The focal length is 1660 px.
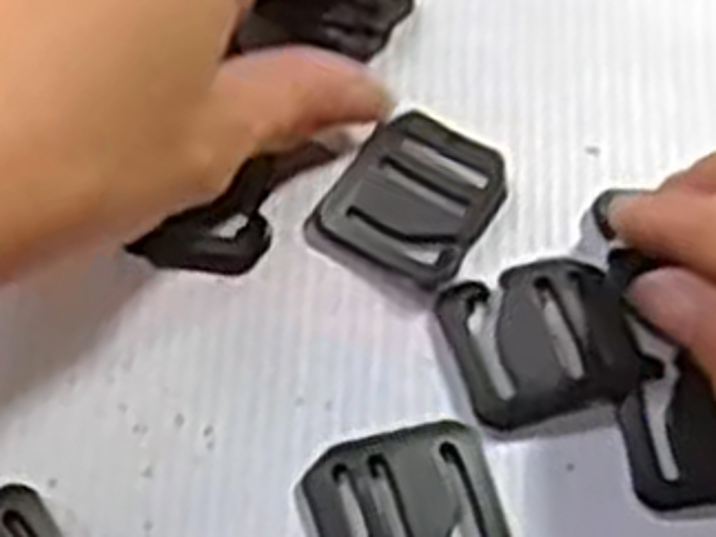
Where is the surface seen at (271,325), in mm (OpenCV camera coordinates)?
(-17, 11, 326)

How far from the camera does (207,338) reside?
0.323 m

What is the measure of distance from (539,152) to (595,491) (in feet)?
0.242

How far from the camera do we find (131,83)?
26.8 centimetres

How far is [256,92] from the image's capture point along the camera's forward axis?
0.308 m

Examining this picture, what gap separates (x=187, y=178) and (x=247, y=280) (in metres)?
0.044

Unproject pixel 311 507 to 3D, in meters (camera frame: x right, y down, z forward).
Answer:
(-0.009, 0.044, 0.311)

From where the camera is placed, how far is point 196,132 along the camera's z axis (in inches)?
11.31

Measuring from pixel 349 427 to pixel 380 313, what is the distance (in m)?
0.025

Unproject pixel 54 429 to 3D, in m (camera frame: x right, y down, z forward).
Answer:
(-0.057, 0.030, 0.309)

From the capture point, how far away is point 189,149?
28.8 cm

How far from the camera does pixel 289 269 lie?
33.2 centimetres

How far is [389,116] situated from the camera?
1.134ft

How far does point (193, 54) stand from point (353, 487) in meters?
0.087

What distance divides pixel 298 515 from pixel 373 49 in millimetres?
105

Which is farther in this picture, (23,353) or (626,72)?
(626,72)

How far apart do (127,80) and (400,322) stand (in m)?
0.088

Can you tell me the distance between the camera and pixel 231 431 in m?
0.315

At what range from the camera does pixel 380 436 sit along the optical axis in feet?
1.043

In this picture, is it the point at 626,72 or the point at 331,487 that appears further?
the point at 626,72
